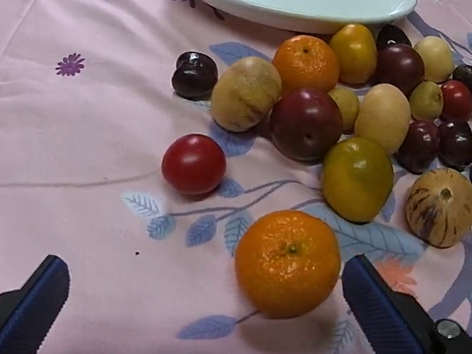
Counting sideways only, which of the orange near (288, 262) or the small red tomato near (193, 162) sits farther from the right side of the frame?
the small red tomato
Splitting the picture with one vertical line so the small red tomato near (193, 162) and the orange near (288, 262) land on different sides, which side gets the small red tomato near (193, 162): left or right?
left
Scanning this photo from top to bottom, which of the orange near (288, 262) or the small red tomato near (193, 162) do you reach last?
the orange
